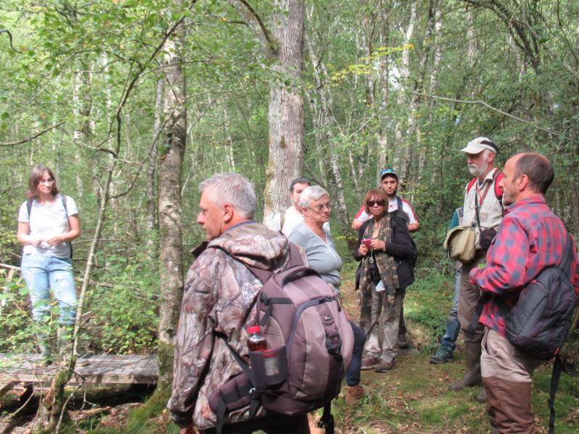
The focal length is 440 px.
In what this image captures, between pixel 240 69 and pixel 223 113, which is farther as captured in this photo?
pixel 223 113

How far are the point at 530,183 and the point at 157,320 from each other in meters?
4.31

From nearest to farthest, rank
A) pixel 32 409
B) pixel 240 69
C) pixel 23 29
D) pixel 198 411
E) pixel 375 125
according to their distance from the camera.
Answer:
1. pixel 198 411
2. pixel 240 69
3. pixel 32 409
4. pixel 375 125
5. pixel 23 29

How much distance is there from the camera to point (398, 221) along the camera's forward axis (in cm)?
435

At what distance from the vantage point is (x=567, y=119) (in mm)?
4636

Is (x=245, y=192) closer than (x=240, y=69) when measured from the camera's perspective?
Yes

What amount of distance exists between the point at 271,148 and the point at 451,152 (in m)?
5.03

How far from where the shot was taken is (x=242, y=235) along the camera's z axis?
1.96 metres

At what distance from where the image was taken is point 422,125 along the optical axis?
360 inches

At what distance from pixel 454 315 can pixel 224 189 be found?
345 cm

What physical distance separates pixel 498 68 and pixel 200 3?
699 cm

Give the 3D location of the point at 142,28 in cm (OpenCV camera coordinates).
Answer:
(-119, -153, 363)

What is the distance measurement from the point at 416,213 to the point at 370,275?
259 inches

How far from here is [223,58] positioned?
435cm

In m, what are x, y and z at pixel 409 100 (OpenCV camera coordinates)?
(2.30, -2.21, 8.23)

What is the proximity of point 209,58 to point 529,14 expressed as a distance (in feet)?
16.4

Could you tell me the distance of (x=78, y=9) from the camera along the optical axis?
148 inches

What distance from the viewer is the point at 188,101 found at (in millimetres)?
5289

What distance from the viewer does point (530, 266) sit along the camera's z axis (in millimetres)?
2290

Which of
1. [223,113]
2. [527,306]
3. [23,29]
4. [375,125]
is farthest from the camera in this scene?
[223,113]

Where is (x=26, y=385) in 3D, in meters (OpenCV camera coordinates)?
(-2.80, 1.81, 4.85)

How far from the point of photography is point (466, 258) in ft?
11.8

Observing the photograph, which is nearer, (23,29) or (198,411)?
(198,411)
